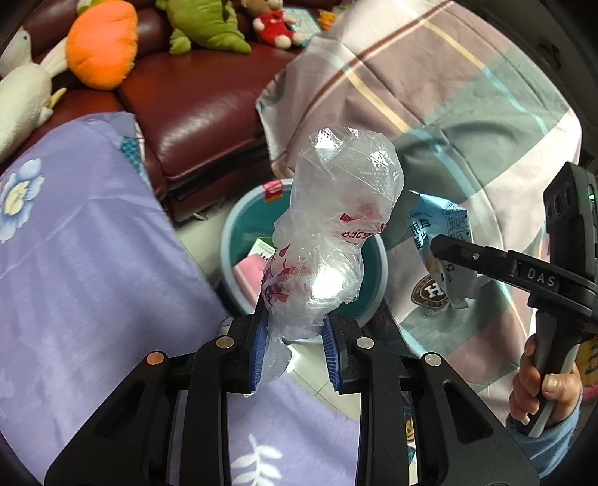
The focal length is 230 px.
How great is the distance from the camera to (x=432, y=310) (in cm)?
32.8

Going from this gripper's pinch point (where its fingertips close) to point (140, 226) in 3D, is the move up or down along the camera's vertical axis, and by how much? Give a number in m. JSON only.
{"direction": "up", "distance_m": 0.052}

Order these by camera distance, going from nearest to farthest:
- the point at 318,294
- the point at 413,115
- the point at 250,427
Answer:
the point at 318,294 → the point at 250,427 → the point at 413,115

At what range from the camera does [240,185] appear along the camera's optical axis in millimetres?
650

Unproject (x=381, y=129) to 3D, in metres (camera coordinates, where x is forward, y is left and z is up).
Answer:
(0.290, -0.132, 0.168)

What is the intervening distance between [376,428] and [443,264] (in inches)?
6.15

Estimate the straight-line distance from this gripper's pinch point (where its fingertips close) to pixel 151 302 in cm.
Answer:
12.1

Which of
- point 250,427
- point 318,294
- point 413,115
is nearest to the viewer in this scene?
point 318,294

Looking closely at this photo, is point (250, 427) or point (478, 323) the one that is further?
point (478, 323)

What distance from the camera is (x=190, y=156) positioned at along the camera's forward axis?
0.391 metres

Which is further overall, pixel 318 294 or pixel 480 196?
pixel 480 196

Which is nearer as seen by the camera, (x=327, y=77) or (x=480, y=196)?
(x=480, y=196)

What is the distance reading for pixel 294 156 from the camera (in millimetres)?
353

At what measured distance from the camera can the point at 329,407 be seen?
22.3 cm

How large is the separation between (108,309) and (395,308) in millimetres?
378

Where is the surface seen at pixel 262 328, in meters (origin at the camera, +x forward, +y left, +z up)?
(0.092, 0.013, -0.036)

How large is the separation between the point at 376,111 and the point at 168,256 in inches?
13.48

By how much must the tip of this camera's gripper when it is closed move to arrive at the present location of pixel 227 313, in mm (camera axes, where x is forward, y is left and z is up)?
(110, 73, -43)

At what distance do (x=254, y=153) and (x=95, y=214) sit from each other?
17.65 inches

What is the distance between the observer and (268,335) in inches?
3.92

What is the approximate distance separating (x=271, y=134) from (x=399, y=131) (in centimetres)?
24.9

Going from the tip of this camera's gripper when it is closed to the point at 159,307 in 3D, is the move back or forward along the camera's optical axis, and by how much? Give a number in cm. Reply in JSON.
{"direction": "forward", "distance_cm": 3.0}

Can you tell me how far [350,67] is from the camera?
0.269 metres

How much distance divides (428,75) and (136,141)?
502 millimetres

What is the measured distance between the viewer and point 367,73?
0.271 meters

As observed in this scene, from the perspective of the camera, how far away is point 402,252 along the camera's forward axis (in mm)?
321

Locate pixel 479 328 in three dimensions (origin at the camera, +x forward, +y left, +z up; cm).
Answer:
(30.9, -36.0, -16.3)
